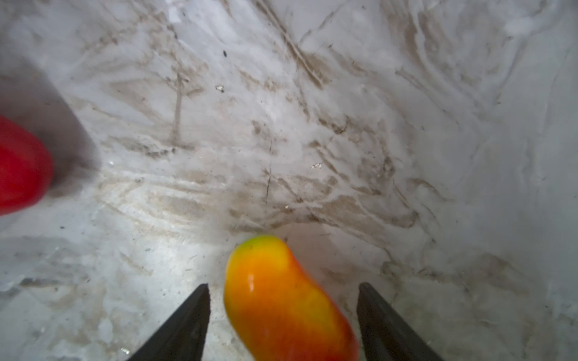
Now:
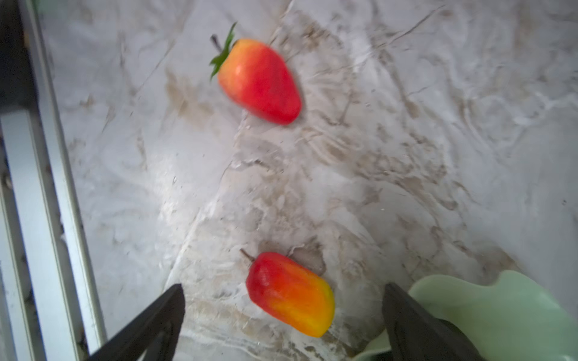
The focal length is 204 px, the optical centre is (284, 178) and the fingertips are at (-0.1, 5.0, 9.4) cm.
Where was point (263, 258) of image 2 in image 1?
out of view
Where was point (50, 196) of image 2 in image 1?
out of view
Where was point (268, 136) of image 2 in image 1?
[29, 227]
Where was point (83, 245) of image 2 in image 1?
out of view
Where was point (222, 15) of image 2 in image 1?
out of view
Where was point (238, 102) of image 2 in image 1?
out of view
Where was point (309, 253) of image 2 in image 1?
out of view
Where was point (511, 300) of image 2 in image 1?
out of view
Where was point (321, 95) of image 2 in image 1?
[112, 101]
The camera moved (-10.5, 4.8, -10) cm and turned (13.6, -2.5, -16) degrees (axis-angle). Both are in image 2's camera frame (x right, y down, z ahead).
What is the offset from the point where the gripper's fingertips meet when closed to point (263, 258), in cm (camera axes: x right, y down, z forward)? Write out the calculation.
In image 1: out of view, so can't triangulate
Depth by eye ≈ 16.1 cm
Right of the camera ≈ -1.7 cm
Down from the camera ≈ 5.9 cm
From the fingertips = (right, down, depth) − fingertips = (-1.7, 5.9, 16.1) − (-0.1, 5.0, 9.4) = (-1.6, 0.9, 6.7) cm
Would the fingertips close on that exact spot? no
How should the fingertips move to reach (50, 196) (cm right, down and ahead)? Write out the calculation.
In image 1: out of view, so can't triangulate
Depth by eye ≈ 17.0 cm
Right of the camera = (x − centre x) × depth ÷ focal length = (50 − 284) × 17.0 ÷ 204 = -19.5 cm
Down from the camera = (y − centre y) × depth ÷ focal length = (196 − 178) × 17.0 ÷ 204 = 1.5 cm
From the fingertips = (right, down, depth) − fingertips = (-19.5, 1.5, 17.0) − (-0.1, 5.0, 9.4) = (-19.4, -3.5, 7.6) cm
Would the fingertips close on that exact spot? no
